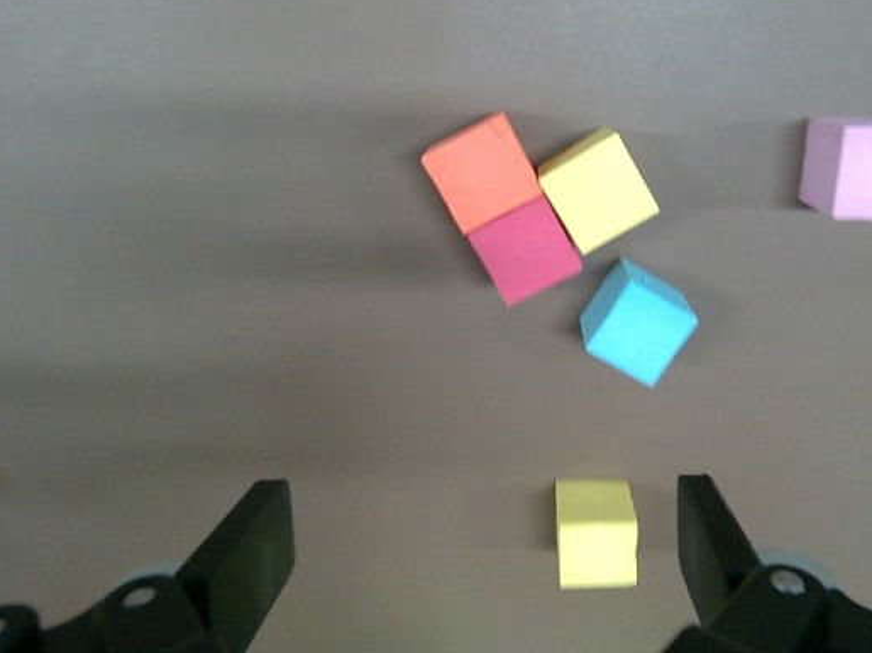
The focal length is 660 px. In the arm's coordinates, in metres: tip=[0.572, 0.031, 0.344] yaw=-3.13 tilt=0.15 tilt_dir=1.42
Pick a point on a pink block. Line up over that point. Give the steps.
Pink block: at (527, 251)
Spot straight below the gripper: (518, 222)
Gap right in the image ≈ 0.006 m
Gap up in the image ≈ -0.021 m
Image right, in the arm's axes = (cos(yaw), sin(yaw)) = (cos(-3.13), sin(-3.13)) = (-1.000, -0.012)
Image up, in the arm's axes = (-sin(yaw), cos(yaw)) = (0.012, -1.000)
Move = gap right * image right + gap up * image up = 0.006 * (-1.000, -0.012) + (-0.021) * (0.012, -1.000) = (-0.006, 0.021) m
Goal = tip + move = (0.572, 0.031) + (-0.006, 0.021) = (0.566, 0.052) m
Length of the move = sqrt((-0.006)^2 + 0.021^2) = 0.022 m
Lined up already (within 0.02 m)? 0.022 >= 0.02, so no
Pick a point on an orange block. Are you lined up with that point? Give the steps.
Orange block: at (481, 170)
Spot straight below the gripper: (518, 222)
Gap right in the image ≈ -0.024 m
Gap up in the image ≈ 0.036 m
Image right, in the arm's axes = (cos(yaw), sin(yaw)) = (cos(-3.13), sin(-3.13)) = (-1.000, -0.012)
Image up, in the arm's axes = (-sin(yaw), cos(yaw)) = (0.012, -1.000)
Move = gap right * image right + gap up * image up = -0.024 * (-1.000, -0.012) + 0.036 * (0.012, -1.000) = (0.024, -0.036) m
Goal = tip + move = (0.572, 0.031) + (0.024, -0.036) = (0.596, -0.005) m
Length of the move = sqrt(0.024^2 + (-0.036)^2) = 0.043 m
Lined up (within 0.02 m)? 0.043 >= 0.02, so no
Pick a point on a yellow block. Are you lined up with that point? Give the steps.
Yellow block: at (595, 508)
Spot straight below the gripper: (518, 222)
Gap right in the image ≈ 0.058 m
Gap up in the image ≈ -0.251 m
Image right, in the arm's axes = (cos(yaw), sin(yaw)) = (cos(-3.13), sin(-3.13)) = (-1.000, -0.012)
Image up, in the arm's axes = (-sin(yaw), cos(yaw)) = (0.012, -1.000)
Move = gap right * image right + gap up * image up = 0.058 * (-1.000, -0.012) + (-0.251) * (0.012, -1.000) = (-0.061, 0.250) m
Goal = tip + move = (0.572, 0.031) + (-0.061, 0.250) = (0.511, 0.281) m
Length of the move = sqrt((-0.061)^2 + 0.250^2) = 0.257 m
Lined up (within 0.02 m)? 0.257 >= 0.02, so no
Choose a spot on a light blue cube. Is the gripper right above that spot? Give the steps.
Light blue cube: at (639, 318)
Spot straight below the gripper: (518, 222)
Gap right in the image ≈ 0.085 m
Gap up in the image ≈ -0.072 m
Image right, in the arm's axes = (cos(yaw), sin(yaw)) = (cos(-3.13), sin(-3.13)) = (-1.000, -0.012)
Image up, in the arm's axes = (-sin(yaw), cos(yaw)) = (0.012, -1.000)
Move = gap right * image right + gap up * image up = 0.085 * (-1.000, -0.012) + (-0.072) * (0.012, -1.000) = (-0.086, 0.071) m
Goal = tip + move = (0.572, 0.031) + (-0.086, 0.071) = (0.486, 0.102) m
Length of the move = sqrt((-0.086)^2 + 0.071^2) = 0.112 m
Lined up (within 0.02 m)? 0.112 >= 0.02, so no
